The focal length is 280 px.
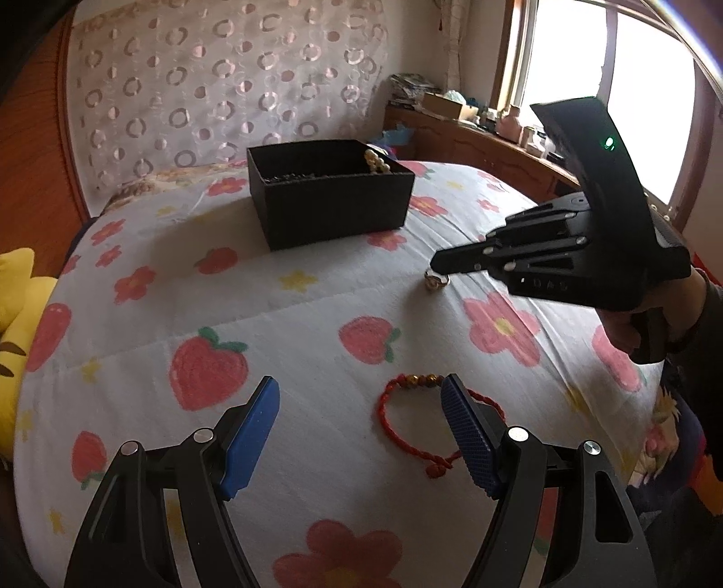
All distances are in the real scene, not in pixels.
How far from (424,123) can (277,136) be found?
1059 millimetres

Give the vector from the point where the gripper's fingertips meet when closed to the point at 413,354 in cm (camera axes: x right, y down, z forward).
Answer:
(3.0, -0.8, 2.6)

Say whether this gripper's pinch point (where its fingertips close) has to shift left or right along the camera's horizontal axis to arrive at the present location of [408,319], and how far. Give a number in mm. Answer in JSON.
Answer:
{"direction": "right", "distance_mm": 31}

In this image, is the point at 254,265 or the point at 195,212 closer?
the point at 254,265

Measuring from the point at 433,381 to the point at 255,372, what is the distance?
9.4 cm

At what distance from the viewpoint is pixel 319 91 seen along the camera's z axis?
1553mm

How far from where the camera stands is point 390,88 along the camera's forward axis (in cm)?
172.5

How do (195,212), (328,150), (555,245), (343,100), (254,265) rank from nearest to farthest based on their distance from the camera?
(555,245) < (254,265) < (195,212) < (328,150) < (343,100)

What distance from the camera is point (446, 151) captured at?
1.532 meters

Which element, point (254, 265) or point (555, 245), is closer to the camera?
point (555, 245)

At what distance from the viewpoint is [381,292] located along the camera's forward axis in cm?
18.9

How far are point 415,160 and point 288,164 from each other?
1835 millimetres

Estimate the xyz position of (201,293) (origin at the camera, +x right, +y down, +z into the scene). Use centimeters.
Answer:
(-11.1, -1.0, 17.1)

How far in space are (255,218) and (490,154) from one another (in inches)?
59.57

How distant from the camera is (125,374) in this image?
0.391ft

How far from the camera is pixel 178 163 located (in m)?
1.455

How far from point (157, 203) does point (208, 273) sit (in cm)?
19.9

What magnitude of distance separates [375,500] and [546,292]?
0.126 metres

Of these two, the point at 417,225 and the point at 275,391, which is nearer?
the point at 275,391

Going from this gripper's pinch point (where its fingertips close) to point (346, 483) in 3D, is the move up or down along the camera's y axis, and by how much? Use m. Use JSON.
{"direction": "down", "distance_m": 0.042}

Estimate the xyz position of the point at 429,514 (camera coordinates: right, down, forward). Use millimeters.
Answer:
(30, 91, 95)

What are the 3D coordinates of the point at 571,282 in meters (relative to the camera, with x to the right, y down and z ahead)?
(0.099, -0.012, 0.104)

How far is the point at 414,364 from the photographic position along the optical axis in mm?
152

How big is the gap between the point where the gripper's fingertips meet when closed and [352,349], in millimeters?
27

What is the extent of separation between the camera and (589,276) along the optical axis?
9.5 centimetres

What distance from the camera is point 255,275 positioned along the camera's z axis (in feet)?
0.620

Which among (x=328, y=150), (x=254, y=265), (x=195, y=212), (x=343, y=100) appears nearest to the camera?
(x=254, y=265)
